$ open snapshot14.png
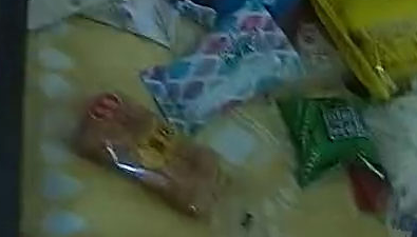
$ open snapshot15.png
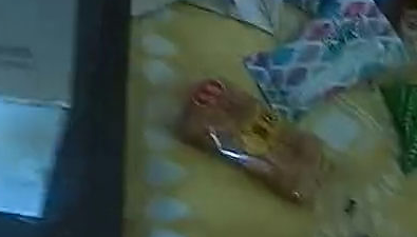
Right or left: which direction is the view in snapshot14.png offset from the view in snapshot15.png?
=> right
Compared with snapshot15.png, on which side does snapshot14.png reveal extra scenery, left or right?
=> right
